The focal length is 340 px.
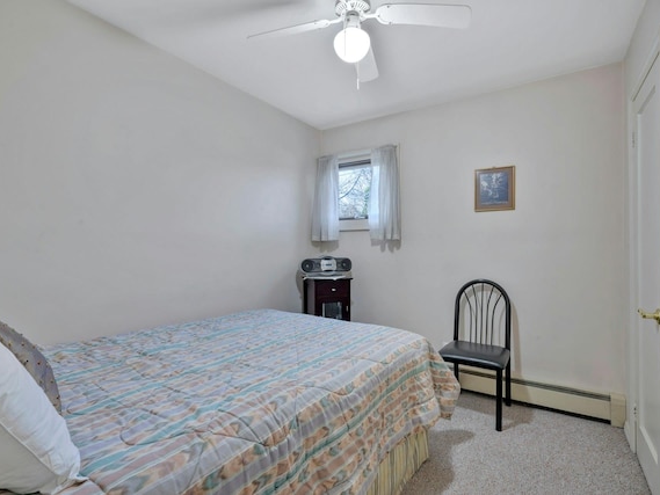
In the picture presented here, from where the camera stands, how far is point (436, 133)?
3066 millimetres

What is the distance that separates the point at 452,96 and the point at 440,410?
8.07 feet

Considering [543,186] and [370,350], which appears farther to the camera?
[543,186]

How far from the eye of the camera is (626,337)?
2.24 m

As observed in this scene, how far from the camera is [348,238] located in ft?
11.7

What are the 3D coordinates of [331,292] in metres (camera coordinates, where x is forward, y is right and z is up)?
(3.18, 0.01, -0.42)

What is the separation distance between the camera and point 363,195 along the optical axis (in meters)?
3.58

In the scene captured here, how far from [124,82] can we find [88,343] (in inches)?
61.4

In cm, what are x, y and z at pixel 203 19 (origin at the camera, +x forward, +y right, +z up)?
(199, -73, 133)

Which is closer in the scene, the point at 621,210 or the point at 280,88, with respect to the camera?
the point at 621,210

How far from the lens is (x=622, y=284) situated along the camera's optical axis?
231cm

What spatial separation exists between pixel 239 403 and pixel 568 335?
2.50 m

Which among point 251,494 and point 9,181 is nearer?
point 251,494

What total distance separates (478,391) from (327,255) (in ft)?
6.21

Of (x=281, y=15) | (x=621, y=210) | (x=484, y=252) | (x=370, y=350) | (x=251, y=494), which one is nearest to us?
(x=251, y=494)

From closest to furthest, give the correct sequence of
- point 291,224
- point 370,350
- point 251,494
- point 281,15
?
point 251,494 → point 370,350 → point 281,15 → point 291,224

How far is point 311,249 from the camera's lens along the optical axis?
369 cm

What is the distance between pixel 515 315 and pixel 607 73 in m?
1.85

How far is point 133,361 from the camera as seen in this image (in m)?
1.51

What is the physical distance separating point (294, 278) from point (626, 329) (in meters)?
2.64

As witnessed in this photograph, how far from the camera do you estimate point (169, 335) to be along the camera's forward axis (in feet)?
6.44

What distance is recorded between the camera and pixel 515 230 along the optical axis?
2698mm

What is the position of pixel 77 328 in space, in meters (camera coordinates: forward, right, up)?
(1.92, -1.41, -0.45)
